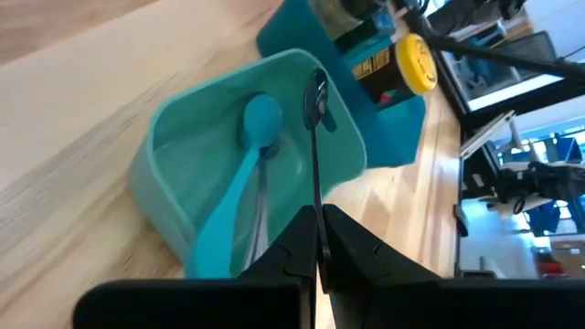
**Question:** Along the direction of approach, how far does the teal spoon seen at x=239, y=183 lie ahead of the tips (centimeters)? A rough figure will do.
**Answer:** 5 cm

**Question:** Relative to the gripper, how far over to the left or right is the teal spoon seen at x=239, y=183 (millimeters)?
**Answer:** 40 mm left

